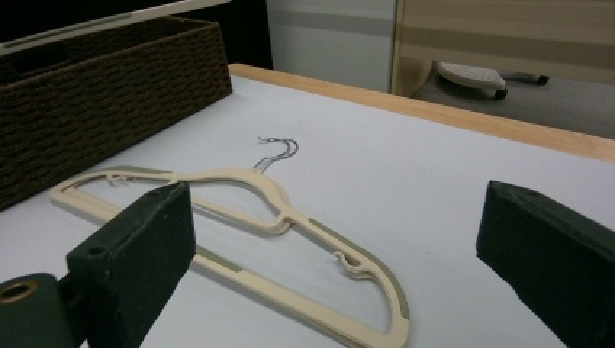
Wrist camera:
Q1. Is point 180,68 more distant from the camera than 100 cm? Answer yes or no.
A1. no

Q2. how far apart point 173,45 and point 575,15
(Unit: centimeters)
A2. ~129.9 cm

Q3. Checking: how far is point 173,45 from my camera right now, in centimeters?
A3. ~45.6 cm

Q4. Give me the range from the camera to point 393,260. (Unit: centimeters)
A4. ~27.1 cm

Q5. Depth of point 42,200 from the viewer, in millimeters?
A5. ~373 mm

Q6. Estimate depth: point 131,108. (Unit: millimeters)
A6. ~434 mm

